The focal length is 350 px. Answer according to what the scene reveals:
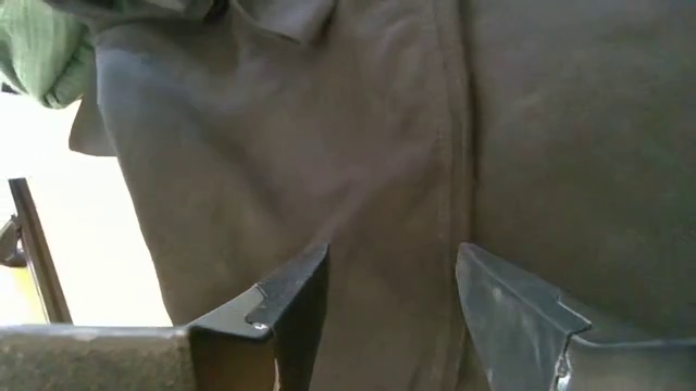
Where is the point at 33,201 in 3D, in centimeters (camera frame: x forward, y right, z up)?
(43.5, -39.6, -0.3)

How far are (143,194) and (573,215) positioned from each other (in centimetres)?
19.4

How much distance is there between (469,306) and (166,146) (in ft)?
0.547

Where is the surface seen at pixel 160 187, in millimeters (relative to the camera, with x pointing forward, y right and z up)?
(184, -100, 6)

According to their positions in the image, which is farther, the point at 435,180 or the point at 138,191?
the point at 138,191

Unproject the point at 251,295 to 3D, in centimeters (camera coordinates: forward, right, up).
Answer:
(7.1, -2.0, -1.9)

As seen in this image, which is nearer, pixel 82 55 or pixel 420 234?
pixel 420 234

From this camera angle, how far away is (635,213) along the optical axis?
3.81 inches

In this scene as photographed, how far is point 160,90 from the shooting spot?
7.54 inches

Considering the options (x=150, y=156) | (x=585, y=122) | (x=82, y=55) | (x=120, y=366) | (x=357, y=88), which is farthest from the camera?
(x=82, y=55)

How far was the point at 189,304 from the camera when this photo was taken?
0.179 m

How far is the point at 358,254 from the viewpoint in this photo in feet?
0.458

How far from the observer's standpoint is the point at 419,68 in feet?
0.415

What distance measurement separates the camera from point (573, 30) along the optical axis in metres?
0.102

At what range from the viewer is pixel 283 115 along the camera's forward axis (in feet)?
0.531

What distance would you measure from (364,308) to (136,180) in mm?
139

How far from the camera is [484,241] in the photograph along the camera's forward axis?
11.8cm

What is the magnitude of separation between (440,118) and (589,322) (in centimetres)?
8.0

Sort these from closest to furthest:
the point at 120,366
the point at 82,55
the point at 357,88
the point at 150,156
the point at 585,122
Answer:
the point at 120,366 → the point at 585,122 → the point at 357,88 → the point at 150,156 → the point at 82,55

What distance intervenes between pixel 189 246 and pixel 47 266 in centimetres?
37.3

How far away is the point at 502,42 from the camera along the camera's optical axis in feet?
0.371

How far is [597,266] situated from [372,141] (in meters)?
0.084

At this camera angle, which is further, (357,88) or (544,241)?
(357,88)
